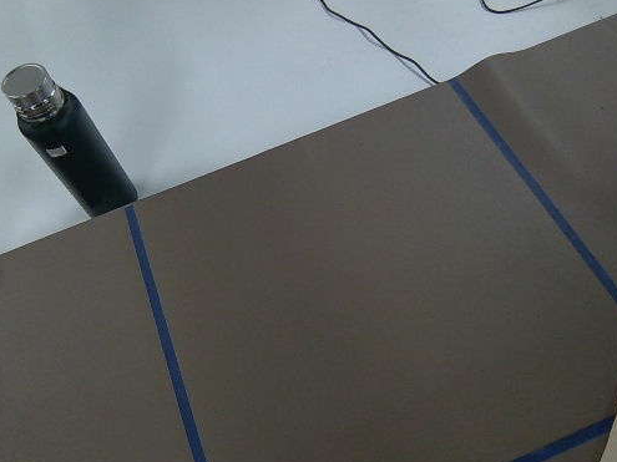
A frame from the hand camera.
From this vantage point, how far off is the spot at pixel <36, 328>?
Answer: Approx. 22.7 in
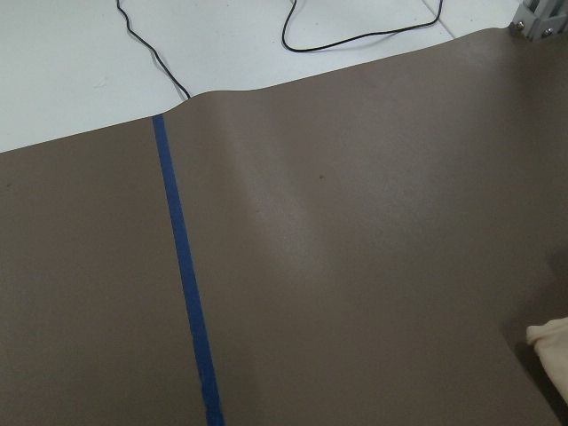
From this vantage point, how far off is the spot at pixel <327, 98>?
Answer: Approx. 15.1 in
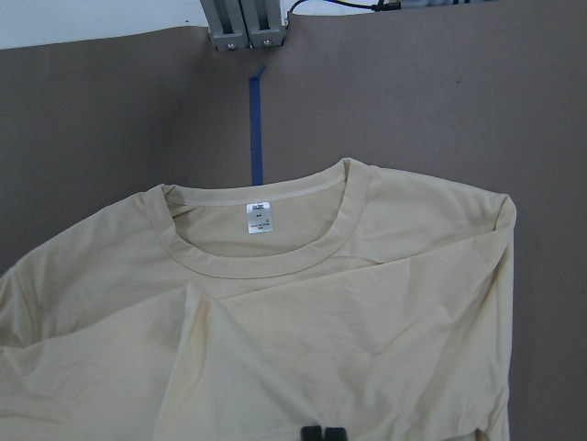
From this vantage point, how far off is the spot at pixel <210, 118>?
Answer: Approx. 15.3 in
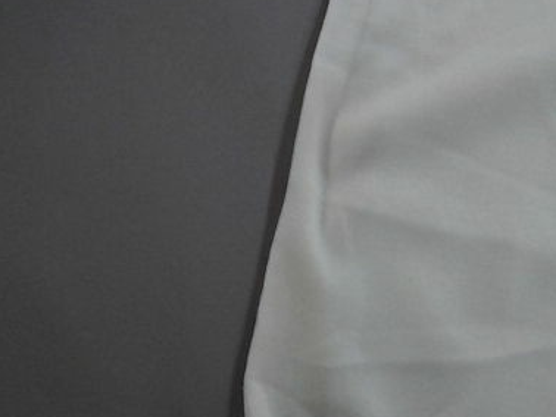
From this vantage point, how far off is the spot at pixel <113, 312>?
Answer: Approx. 6.5 in
